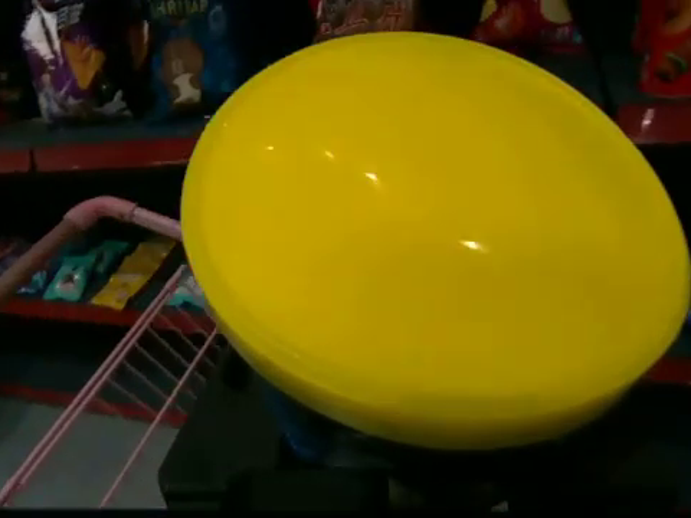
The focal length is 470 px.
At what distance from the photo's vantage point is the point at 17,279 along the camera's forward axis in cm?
57.3

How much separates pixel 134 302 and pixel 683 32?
108.6 centimetres

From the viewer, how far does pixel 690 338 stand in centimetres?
69.8

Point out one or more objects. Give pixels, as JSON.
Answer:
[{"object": "lid", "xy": [369, 171]}, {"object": "yellow bowl", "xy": [471, 274]}]

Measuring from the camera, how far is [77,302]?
111.4cm

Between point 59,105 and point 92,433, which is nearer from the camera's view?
point 59,105

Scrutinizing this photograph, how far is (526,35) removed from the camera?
0.619 metres

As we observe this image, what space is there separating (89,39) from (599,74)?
0.766 meters

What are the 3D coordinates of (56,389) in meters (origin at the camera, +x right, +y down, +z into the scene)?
(-0.960, 0.436, 1.566)

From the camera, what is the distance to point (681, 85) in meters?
0.461

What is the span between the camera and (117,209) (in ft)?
2.113

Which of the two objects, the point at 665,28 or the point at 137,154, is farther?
the point at 137,154

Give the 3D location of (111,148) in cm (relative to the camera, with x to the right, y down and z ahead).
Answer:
(-36.9, -17.4, 75.0)

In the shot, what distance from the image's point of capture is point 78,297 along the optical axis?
3.688 ft

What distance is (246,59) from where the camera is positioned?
0.711 metres

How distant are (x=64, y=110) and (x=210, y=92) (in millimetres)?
316

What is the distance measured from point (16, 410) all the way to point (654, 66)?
1.940 meters

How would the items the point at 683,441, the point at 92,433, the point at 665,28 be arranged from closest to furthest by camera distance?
1. the point at 665,28
2. the point at 683,441
3. the point at 92,433
